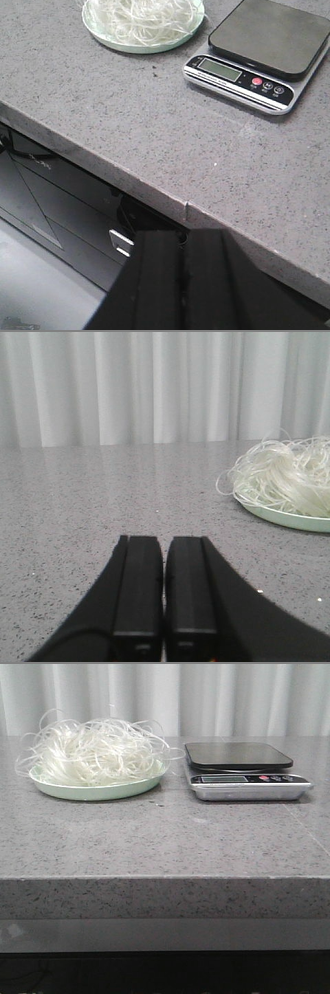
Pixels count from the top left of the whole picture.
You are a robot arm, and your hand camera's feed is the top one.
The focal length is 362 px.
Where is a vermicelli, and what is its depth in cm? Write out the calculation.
Location: (142, 11)
Endpoints: (90, 18), (199, 18)
Span in the image = 199 − 90 = 109 px
Real span ≈ 15.9 cm
Distance from the camera = focal length × real span / span in the image = 362 × 15.9 / 109 = 52.8 cm
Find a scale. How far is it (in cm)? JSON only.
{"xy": [261, 54], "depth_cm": 46.4}
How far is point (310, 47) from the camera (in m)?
0.47
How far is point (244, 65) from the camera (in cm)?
46.9
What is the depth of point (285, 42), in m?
0.48
